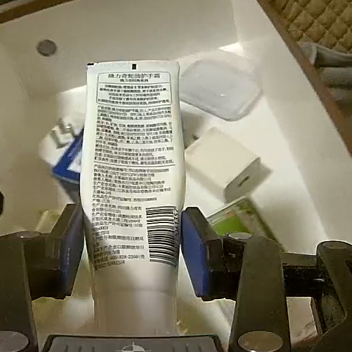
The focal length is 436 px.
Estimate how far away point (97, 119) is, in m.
0.172
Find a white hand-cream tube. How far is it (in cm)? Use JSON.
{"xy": [131, 153], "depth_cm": 16.2}
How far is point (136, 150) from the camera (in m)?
0.163
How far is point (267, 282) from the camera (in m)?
0.074
